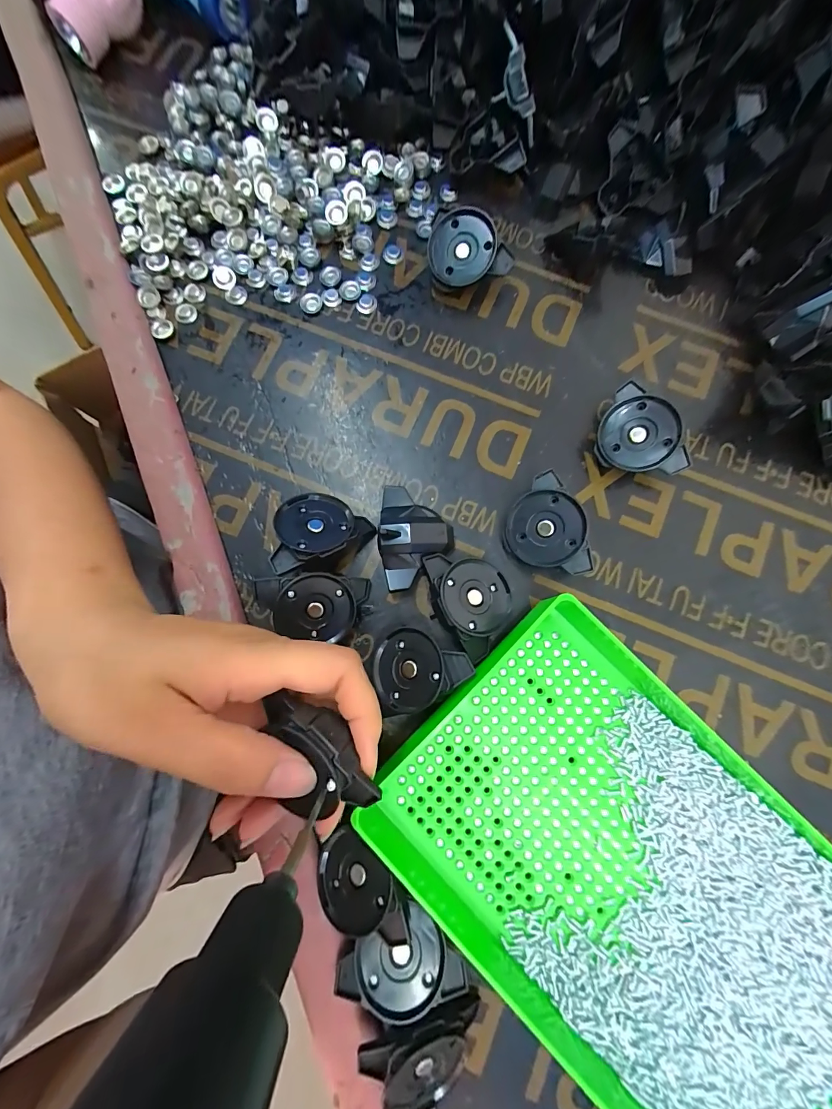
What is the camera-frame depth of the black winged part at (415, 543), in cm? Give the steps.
Opposite edges: (403, 487), (403, 591)
True size across the view ≈ 6.0 cm
Size in the image = 591 − 487 = 104 px
Focal length ≈ 390 px
Depth = focal length × true size / size in the image = 390 × 6.0 / 104 = 22.5 cm
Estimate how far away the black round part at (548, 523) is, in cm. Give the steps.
Opposite edges: (550, 470), (550, 570)
True size across the view ≈ 5.7 cm
Size in the image = 570 − 470 = 100 px
Depth = focal length × true size / size in the image = 390 × 5.7 / 100 = 22.2 cm
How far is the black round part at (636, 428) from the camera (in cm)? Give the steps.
Opposite edges: (596, 431), (683, 430)
True size across the view ≈ 5.2 cm
Size in the image = √((683 − 596)² + (431 − 430)²) = 87 px
Depth = focal length × true size / size in the image = 390 × 5.2 / 87 = 23.3 cm
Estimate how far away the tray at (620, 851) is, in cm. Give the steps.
Opposite edges: (435, 711), (831, 1108)
True size across the view ≈ 27.8 cm
Size in the image = √((831 − 435)² + (1108 − 711)²) = 561 px
Depth = focal length × true size / size in the image = 390 × 27.8 / 561 = 19.3 cm
